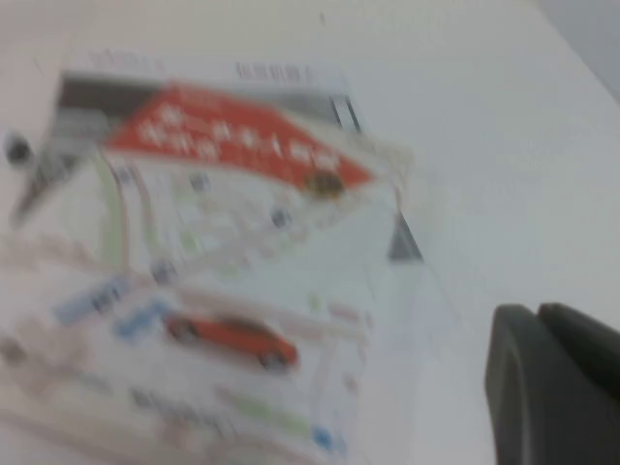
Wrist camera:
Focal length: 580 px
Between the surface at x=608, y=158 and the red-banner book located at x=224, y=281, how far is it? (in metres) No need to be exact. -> 0.33m
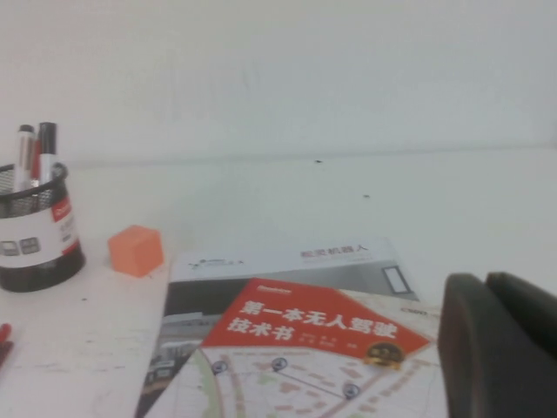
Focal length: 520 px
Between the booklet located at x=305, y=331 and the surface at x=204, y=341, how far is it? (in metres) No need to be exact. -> 0.07m
